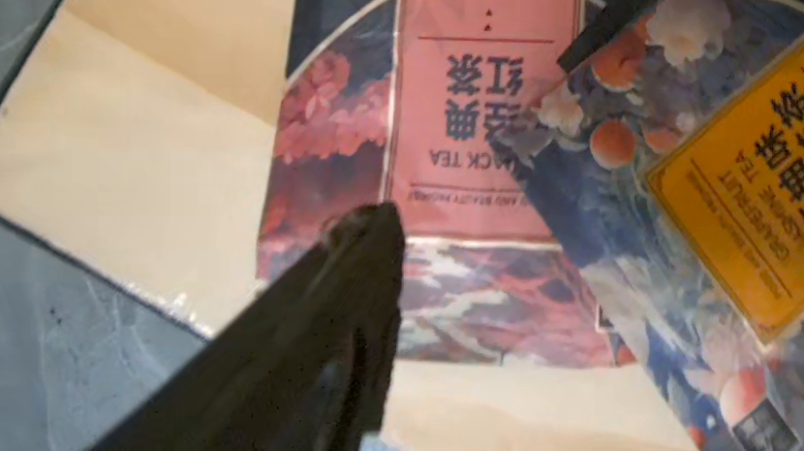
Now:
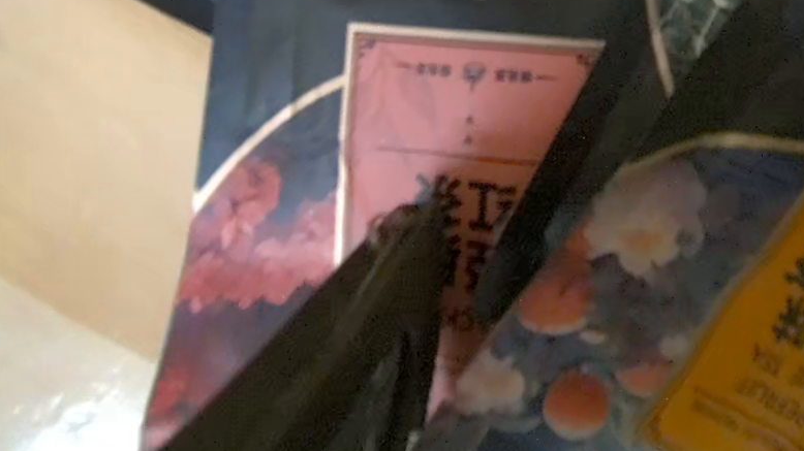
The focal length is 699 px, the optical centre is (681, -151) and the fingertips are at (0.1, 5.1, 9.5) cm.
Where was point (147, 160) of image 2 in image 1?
out of view
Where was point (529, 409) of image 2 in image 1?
[581, 135]
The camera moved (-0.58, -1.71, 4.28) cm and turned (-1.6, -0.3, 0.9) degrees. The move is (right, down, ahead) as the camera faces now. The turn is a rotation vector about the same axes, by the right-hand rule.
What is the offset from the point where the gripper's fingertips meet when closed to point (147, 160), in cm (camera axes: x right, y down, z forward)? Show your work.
Match in image 1: out of view, so can't triangulate
Depth ≈ 10.0 cm
Right of the camera ≈ -7.7 cm
Down from the camera ≈ 4.2 cm
From the fingertips = (right, down, depth) - fingertips = (-7.7, 4.2, 10.0) - (0.1, 5.1, 9.5) = (-7.8, -0.9, 0.5) cm
Would the fingertips close on that exact spot? no
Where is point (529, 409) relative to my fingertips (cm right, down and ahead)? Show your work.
Match in image 1: (581, 135)
Lens distortion: small
With the camera's turn undone = (581, 135) rotated by (1.6, 0.3, -0.9) degrees = (590, 114)
Disparity in y = 114 - 409 = -295 px
Pixels from centre = 114 - (-151) = 265 px
Depth = (focal length * move down - pixels from centre * move ahead) / disparity = (699 * (-1.71) - 265 * 4.28) / (-295) = (-1195.29 - 1134.2) / (-295) = -2329.49 / (-295) = 7.9 cm
Right of the camera ≈ -1.7 cm
Down from the camera ≈ 5.9 cm
From the fingertips = (right, down, depth) - fingertips = (-1.7, 5.9, 7.9) - (0.1, 5.1, 9.5) = (-1.8, 0.8, -1.6) cm
Would the fingertips close on that exact spot? yes
